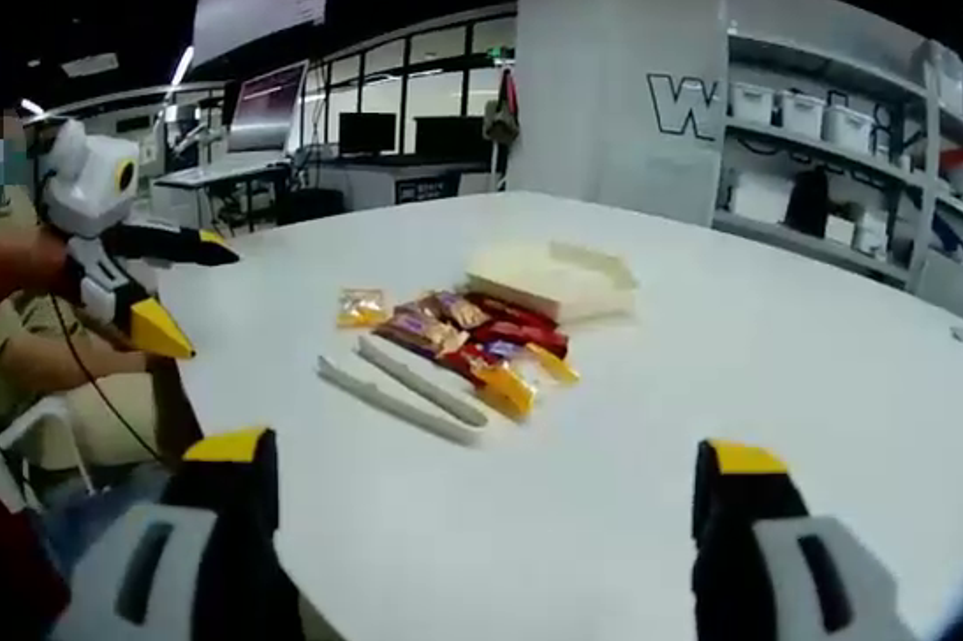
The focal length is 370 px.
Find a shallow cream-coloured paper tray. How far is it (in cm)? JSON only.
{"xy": [562, 280], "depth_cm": 47.2}
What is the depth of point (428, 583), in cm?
12.1
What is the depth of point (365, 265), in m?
0.50
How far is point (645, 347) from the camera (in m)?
0.33
